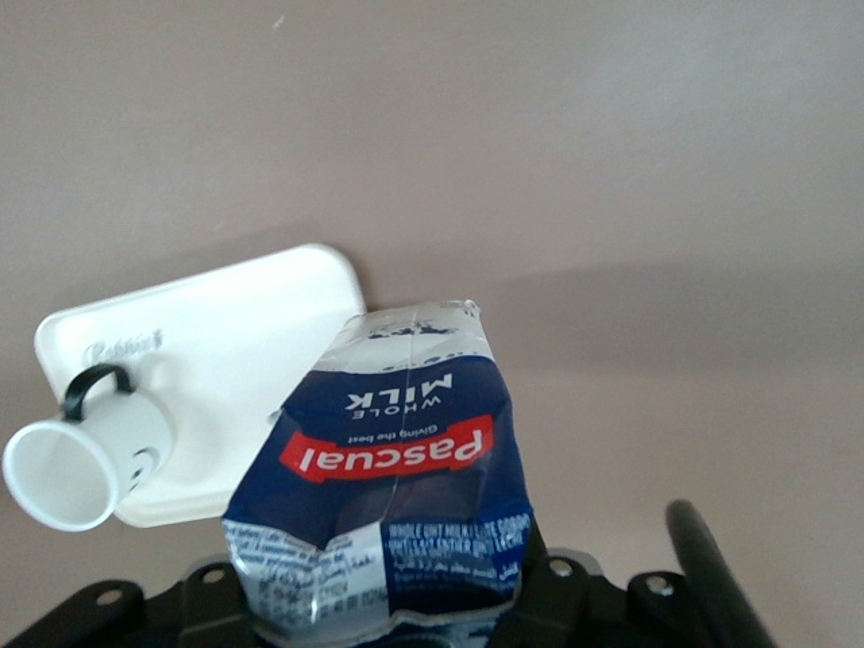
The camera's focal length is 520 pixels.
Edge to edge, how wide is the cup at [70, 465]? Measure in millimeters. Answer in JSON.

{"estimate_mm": 81}

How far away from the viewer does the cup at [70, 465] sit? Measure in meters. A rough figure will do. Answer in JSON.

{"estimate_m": 0.46}

